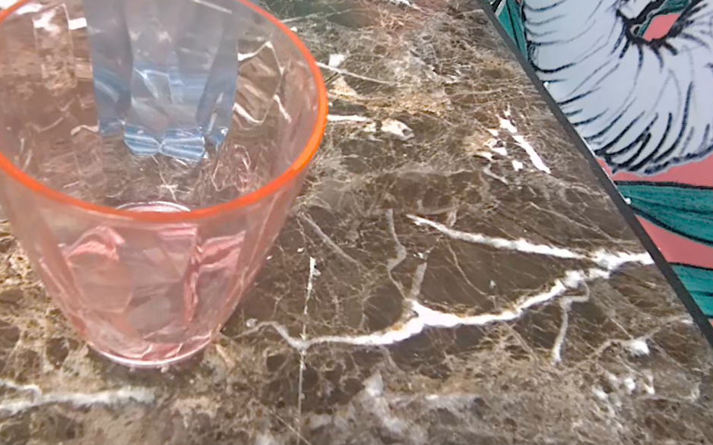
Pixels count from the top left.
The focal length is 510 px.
What distance separates the spot at (565, 7) from the camera? -> 43.1 cm.
Checking: how far is the spot at (369, 20) from my camera right now? -> 33.7 cm.
The spot at (261, 314) and the spot at (671, 232): which one is nearer to the camera? -> The spot at (261, 314).
